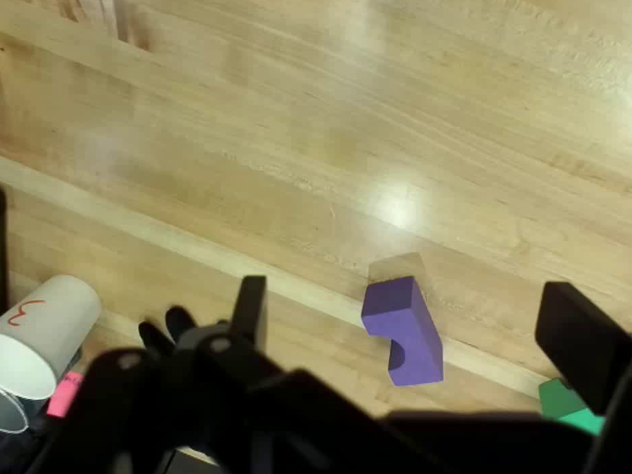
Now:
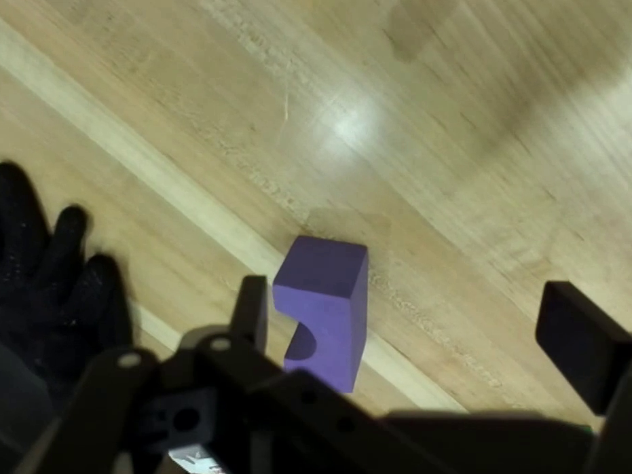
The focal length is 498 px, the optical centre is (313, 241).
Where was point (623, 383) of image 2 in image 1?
on the gripper
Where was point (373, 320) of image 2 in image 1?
[440, 327]
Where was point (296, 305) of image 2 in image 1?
[381, 325]
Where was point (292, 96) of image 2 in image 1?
[333, 202]
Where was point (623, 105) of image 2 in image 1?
[512, 141]
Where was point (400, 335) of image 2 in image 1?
[463, 330]
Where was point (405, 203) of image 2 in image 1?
[423, 239]
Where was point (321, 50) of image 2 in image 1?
[340, 173]
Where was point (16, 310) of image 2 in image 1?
hidden
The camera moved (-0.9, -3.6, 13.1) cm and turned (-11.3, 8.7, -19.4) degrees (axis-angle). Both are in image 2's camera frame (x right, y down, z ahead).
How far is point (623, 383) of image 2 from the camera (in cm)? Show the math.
Match in image 1: it moves with the camera, so can't triangulate
Estimated depth: about 9.5 cm
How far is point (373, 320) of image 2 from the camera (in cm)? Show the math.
Match in image 1: (440, 327)
Lens distortion: small
Without the rotation = (440, 327) rotated by (11.3, -8.7, 19.4) degrees = (343, 252)
Shift in y = 252 - 320 = -68 px
Pixels from centre = 252 - 241 = 11 px
Depth = (focal length * move down - pixels from centre * move ahead) / shift = (498 * (-3.6) - 11 * 13.1) / (-68) = (-1792.8 - 144.1) / (-68) = -1936.9 / (-68) = 28.5 cm
